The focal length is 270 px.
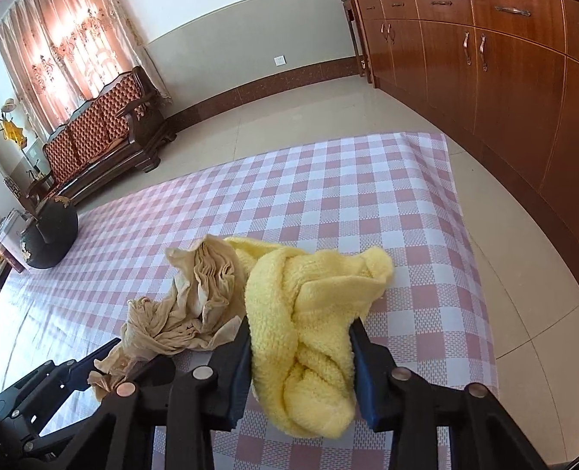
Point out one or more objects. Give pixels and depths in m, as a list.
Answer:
- yellow towel (310, 294): 0.096 m
- beige cloth (194, 298): 0.138 m

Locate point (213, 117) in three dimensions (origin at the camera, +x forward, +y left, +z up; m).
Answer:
(2.302, 0.732, 1.144)

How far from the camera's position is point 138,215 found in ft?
1.04

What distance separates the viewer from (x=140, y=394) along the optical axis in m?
0.06

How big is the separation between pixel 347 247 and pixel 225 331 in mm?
92

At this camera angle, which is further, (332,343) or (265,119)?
(265,119)

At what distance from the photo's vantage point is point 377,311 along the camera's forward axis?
13.3cm

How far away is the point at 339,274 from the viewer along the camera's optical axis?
10.9cm

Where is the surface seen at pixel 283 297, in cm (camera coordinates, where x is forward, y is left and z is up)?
(9.7, 0.2, -2.3)

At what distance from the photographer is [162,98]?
203.4 centimetres

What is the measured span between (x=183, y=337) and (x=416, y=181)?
0.20 m

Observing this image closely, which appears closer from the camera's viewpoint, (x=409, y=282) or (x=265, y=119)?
(x=409, y=282)

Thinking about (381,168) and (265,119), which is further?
(265,119)

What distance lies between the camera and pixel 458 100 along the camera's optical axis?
81.9 cm

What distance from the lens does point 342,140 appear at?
0.27 meters

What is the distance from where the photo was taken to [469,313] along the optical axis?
11.8 centimetres

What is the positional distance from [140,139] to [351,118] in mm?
1525

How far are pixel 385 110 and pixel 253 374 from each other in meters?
1.63
